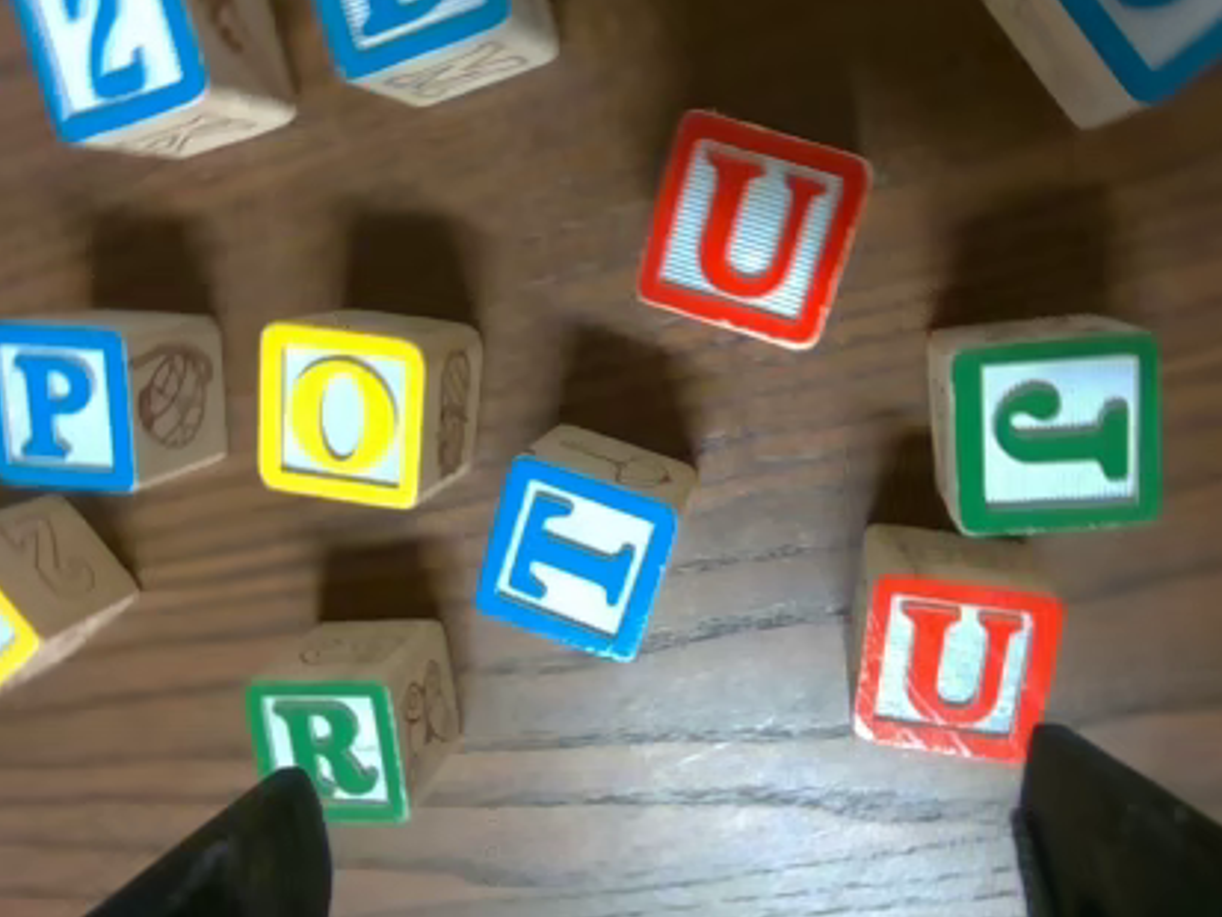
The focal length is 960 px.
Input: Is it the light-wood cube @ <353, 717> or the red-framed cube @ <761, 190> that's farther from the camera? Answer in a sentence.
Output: Comparing the light-wood cube @ <353, 717> with the red-framed cube @ <761, 190>, the object at greater depth is the light-wood cube.
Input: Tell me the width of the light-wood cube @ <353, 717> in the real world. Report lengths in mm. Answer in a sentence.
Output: The light-wood cube @ <353, 717> is roughly 42 mm across.
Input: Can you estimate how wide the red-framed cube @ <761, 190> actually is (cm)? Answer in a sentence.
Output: The span of the red-framed cube @ <761, 190> from edge to edge is 3.0 cm.
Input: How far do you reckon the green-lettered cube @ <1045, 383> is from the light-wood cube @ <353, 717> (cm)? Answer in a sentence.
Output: The estimated distance from the light-wood cube @ <353, 717> to the green-lettered cube @ <1045, 383> is 13.4 cm.
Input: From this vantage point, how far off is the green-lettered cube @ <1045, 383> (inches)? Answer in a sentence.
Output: The distance from the camera to the green-lettered cube @ <1045, 383> is 5.7 in.
